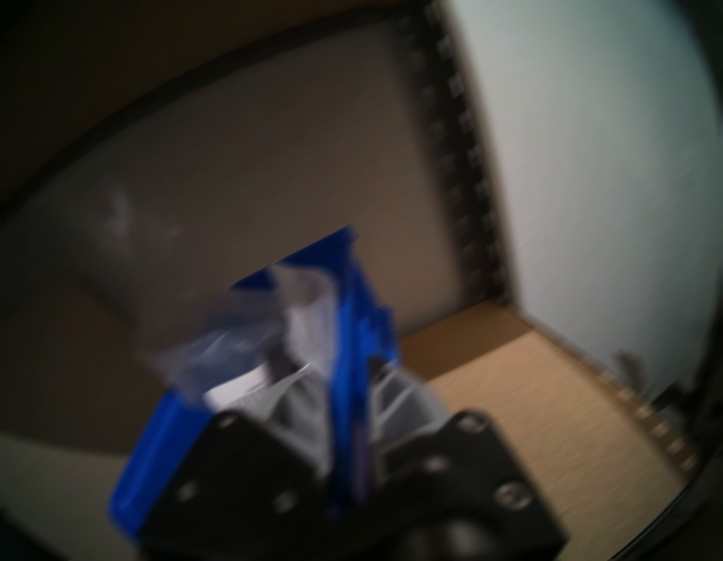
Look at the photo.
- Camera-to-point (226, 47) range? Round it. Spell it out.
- eight inches
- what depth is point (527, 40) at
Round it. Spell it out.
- twelve inches
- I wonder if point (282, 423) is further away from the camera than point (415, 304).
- no
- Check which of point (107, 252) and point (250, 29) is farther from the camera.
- point (107, 252)
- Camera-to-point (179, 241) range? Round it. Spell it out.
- twelve inches
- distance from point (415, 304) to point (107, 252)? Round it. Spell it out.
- fifteen inches
